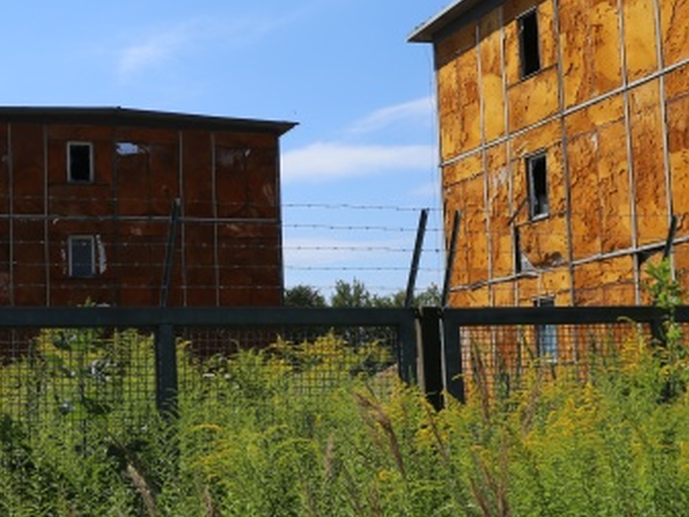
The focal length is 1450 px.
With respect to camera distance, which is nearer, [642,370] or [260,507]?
[260,507]

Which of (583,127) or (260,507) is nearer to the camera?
(260,507)

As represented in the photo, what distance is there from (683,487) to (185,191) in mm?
35215

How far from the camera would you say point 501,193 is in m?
29.0

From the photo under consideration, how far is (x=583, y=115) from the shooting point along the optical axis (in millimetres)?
26094

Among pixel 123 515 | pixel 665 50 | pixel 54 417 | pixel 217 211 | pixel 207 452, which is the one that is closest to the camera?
pixel 123 515

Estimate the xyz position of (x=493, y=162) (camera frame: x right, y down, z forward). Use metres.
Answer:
(3.03, -1.95, 29.34)

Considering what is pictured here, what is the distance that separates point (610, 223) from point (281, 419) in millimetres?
18591

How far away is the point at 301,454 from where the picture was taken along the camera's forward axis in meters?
6.05

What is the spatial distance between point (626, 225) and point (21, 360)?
1776cm

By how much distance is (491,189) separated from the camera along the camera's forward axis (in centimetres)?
2943

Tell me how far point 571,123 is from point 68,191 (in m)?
16.8

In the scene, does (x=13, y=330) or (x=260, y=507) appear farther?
(x=13, y=330)

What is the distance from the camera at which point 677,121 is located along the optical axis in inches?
930

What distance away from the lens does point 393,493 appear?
5.28 metres

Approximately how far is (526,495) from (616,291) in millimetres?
20172

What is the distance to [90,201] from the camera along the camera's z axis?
38.8 m

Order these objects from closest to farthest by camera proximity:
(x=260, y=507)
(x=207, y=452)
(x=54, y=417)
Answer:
1. (x=260, y=507)
2. (x=207, y=452)
3. (x=54, y=417)

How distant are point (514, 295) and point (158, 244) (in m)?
12.9

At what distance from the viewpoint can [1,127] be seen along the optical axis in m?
38.3

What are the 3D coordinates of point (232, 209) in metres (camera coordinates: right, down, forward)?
(-3.12, -1.37, 40.18)

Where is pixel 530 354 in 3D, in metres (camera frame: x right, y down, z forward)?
(1.17, 0.60, 9.15)

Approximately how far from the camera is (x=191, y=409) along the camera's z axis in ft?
25.4
